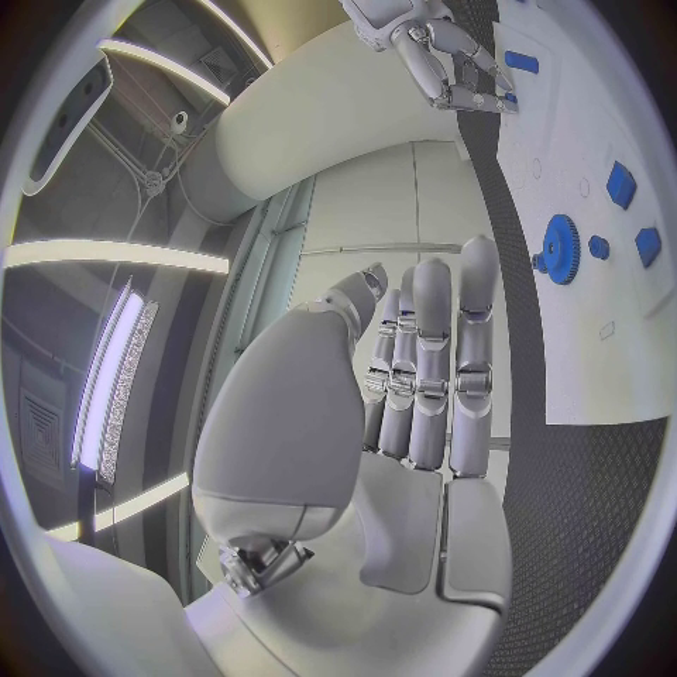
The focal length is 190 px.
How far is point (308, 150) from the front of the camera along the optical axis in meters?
1.04

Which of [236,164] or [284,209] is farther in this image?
[284,209]

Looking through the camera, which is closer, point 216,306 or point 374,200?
point 374,200

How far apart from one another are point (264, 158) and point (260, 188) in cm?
26.6

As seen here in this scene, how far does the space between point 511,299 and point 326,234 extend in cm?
119.0

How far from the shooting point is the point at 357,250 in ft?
3.71

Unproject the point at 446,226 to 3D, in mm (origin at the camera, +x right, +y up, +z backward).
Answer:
(608, 527, -930)

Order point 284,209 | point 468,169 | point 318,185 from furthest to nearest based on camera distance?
point 284,209
point 318,185
point 468,169

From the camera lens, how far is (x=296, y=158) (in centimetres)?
109.6

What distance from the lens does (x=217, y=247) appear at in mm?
1737

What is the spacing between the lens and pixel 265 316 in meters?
1.72

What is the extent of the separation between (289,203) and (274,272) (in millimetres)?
744

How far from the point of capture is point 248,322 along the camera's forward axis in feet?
5.95

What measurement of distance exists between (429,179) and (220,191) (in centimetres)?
170.9

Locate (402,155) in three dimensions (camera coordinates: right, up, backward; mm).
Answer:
(460, 1105, -1132)

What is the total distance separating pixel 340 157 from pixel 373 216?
0.41 meters

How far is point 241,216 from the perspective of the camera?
1781 mm

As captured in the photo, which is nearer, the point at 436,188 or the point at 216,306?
the point at 436,188

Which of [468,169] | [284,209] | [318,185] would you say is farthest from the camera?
[284,209]

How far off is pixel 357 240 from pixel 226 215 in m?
1.46

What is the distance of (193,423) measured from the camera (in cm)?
148.4

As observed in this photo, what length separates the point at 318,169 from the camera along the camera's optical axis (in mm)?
1172

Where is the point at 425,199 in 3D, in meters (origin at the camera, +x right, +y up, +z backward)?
(0.526, 0.705, -1.005)
